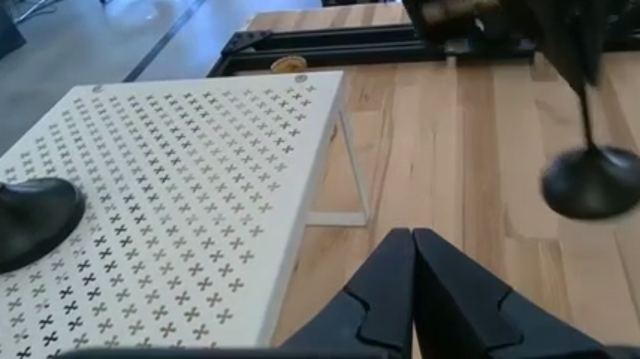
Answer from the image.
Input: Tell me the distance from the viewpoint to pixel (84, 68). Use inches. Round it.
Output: roughly 119 in
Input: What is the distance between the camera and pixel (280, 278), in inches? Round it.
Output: roughly 9 in
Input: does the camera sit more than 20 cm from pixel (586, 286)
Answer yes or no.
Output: yes
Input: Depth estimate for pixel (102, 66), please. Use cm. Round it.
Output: roughly 298 cm
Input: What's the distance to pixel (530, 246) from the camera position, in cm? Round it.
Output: roughly 40 cm
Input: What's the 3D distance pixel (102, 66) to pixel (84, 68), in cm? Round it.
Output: roughly 12 cm
